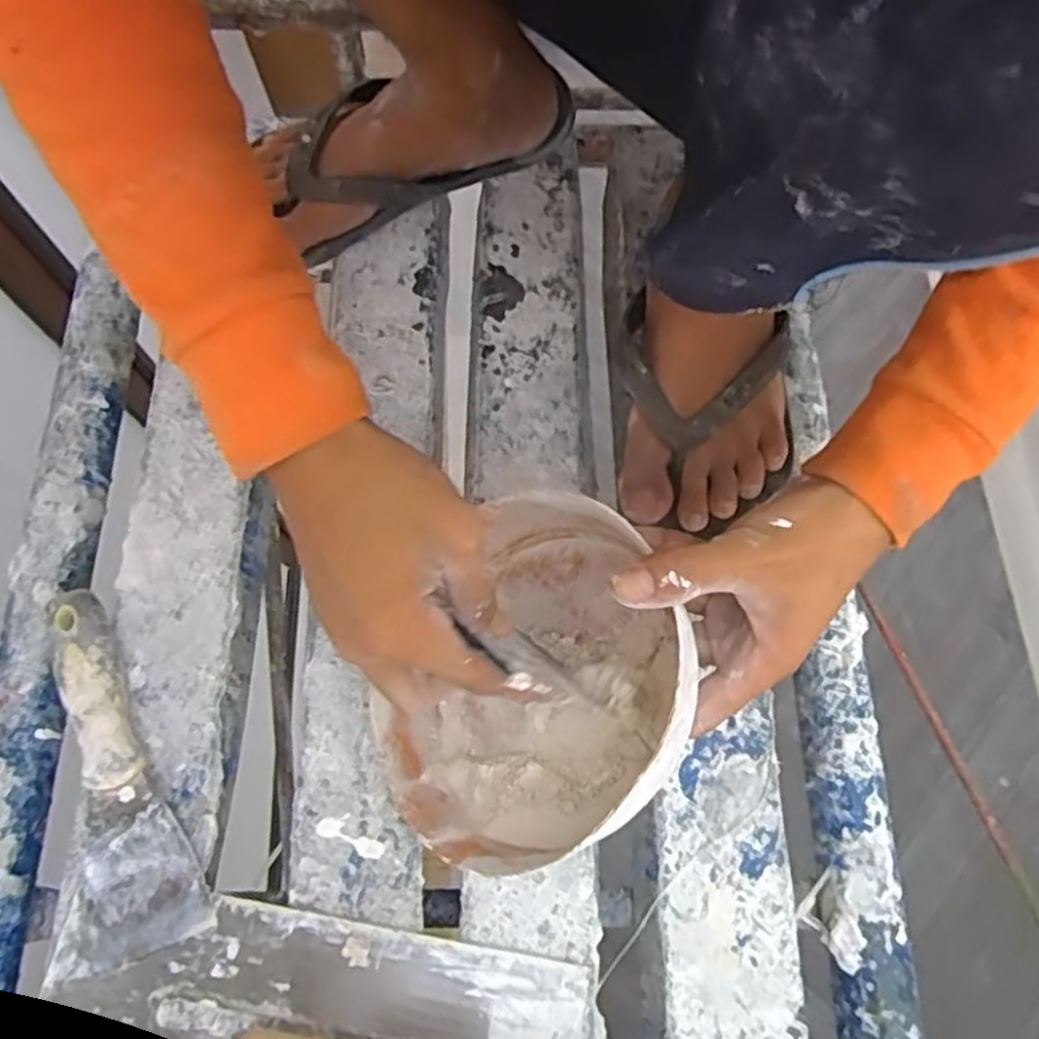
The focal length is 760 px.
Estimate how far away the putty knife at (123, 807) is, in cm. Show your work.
Edges: (91, 591), (115, 968)
Real span across the view ≈ 19.5 cm
Span in the image = √((115 − 91)² + (968 − 591)²) = 378 px
Depth = focal length × real span / span in the image = 760 × 19.5 / 378 = 39.2 cm
